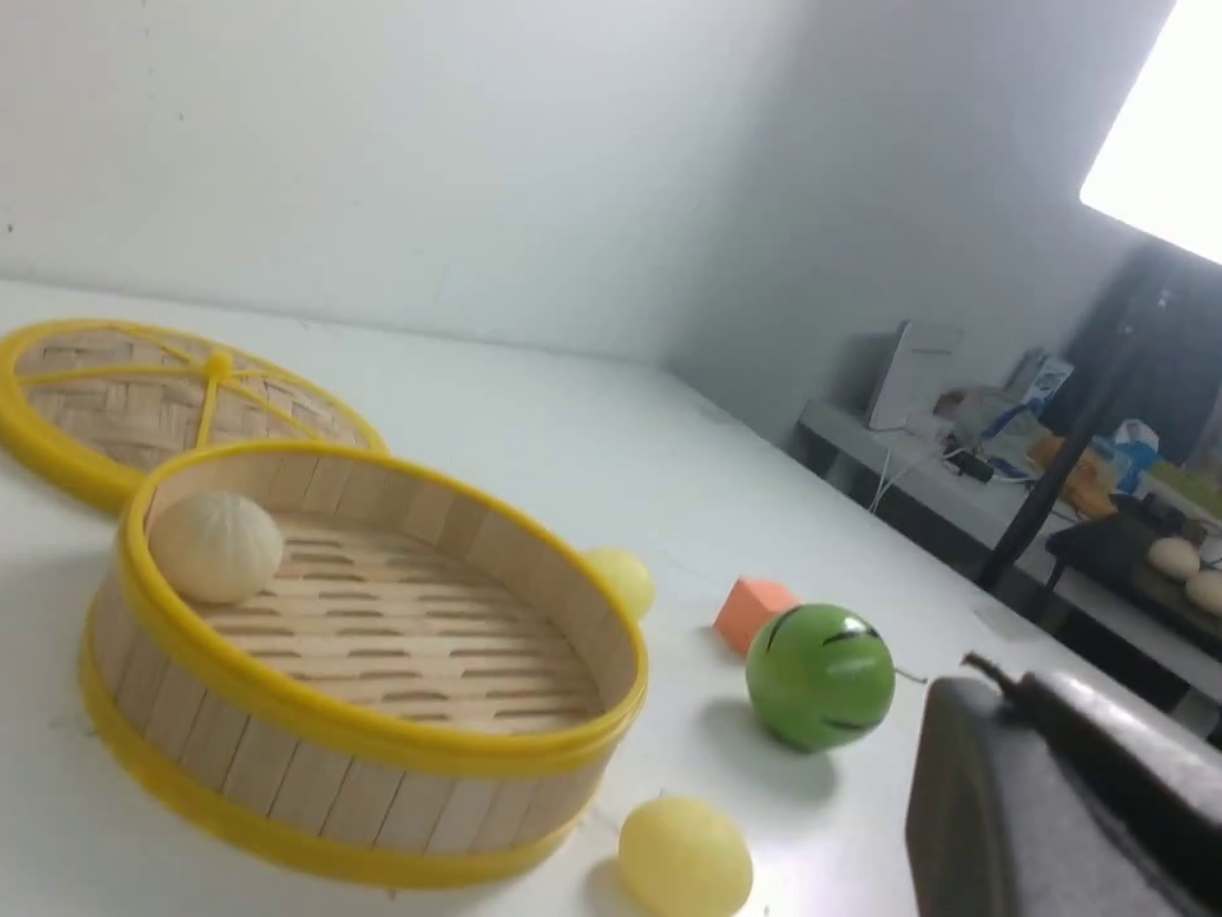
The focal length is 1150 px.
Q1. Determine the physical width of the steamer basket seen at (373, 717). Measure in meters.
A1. 0.198 m.

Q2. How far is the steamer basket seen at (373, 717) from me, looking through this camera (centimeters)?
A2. 37.9 cm.

